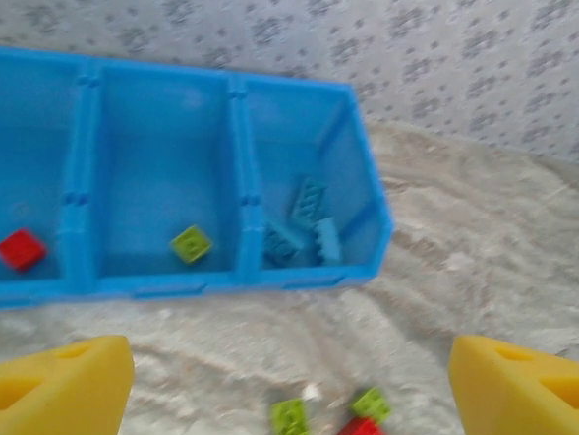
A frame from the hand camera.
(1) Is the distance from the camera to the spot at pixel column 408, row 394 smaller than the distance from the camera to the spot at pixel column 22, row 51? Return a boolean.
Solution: false
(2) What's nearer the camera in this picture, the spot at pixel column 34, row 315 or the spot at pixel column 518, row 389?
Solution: the spot at pixel column 518, row 389
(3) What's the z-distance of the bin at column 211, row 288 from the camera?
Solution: 39.2 cm
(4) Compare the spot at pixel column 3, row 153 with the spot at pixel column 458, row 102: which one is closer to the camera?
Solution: the spot at pixel column 3, row 153
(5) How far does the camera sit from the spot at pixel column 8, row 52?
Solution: 37.0 cm
